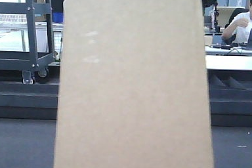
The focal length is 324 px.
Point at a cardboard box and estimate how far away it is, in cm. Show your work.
Position in the image: (133, 134)
Opposite edges: (56, 126), (210, 126)
Span in the image = 210 - 56 = 154 px
Physical span ~ 4.5 cm
Depth = focal length * physical span / span in the image = 324 * 4.5 / 154 = 9.5 cm
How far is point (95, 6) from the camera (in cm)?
10.0
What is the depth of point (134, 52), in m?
0.097
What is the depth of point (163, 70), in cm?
9.6
